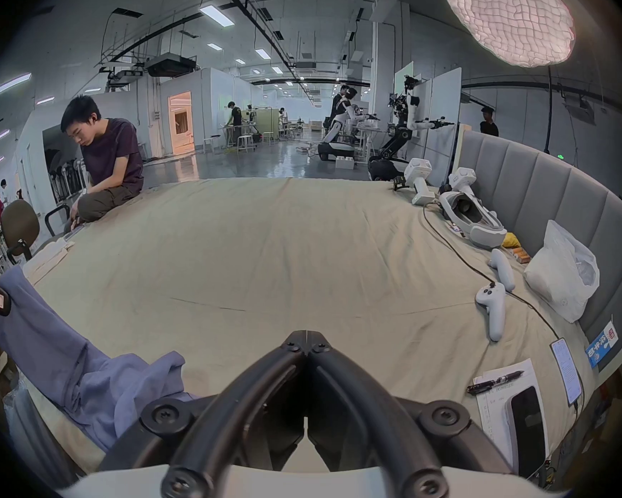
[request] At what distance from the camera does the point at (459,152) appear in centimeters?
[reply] 80.3
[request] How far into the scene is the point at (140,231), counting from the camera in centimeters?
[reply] 49.0
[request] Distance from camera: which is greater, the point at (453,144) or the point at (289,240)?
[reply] point at (453,144)
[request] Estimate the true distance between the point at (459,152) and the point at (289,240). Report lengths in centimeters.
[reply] 102.4
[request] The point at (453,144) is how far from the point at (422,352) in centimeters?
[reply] 268.0
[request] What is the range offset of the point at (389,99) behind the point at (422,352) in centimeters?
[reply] 395.8
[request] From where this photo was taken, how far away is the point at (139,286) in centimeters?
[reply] 31.4
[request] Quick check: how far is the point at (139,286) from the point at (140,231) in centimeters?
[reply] 29.0
